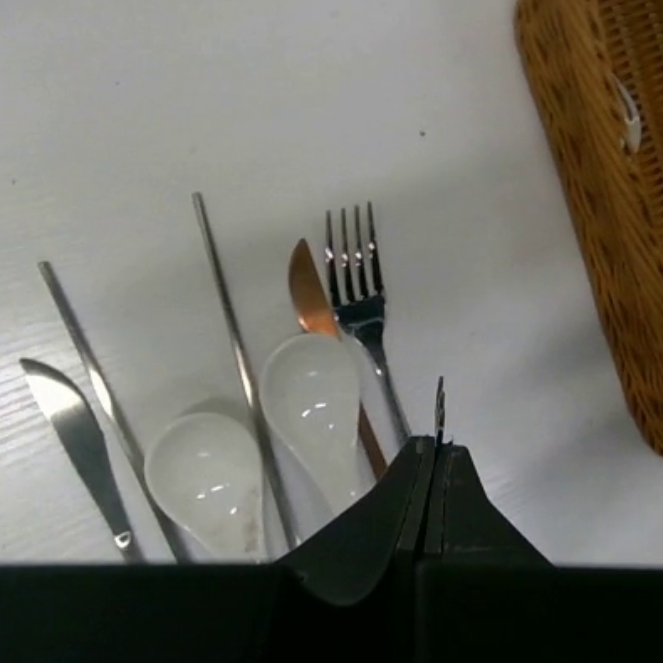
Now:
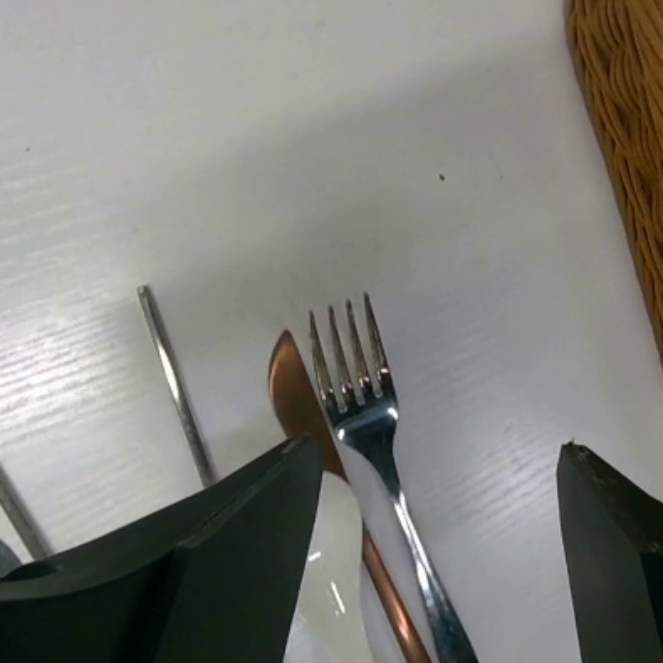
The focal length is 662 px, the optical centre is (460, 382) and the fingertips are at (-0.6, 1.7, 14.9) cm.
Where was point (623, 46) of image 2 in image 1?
[557, 38]
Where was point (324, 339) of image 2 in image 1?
[336, 233]
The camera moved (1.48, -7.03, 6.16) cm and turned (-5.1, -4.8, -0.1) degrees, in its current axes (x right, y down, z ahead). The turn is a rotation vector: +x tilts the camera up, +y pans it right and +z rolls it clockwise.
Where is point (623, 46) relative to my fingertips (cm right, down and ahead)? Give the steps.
In image 1: (557, 38)
Lens distortion: small
With the camera's turn undone = (557, 38) rotated by (5.1, 4.8, 0.1) degrees = (622, -47)
Disparity in y = -47 - 46 = -93 px
Pixels from centre = -47 - 382 = -429 px
Depth = (focal length × move down - pixels from centre × move ahead) / disparity = (662 × (-7.03) - (-429) × 6.16) / (-93) = (-4653.86 - (-2642.64)) / (-93) = -2011.22 / (-93) = 21.6 cm
Right of the camera ≈ 5.4 cm
Down from the camera ≈ -11.1 cm
From the fingertips = (right, down, depth) - fingertips = (5.4, -11.1, 21.6) - (-0.6, 1.7, 14.9) = (6.0, -12.8, 6.7) cm
Is that point where the fingertips would close? no
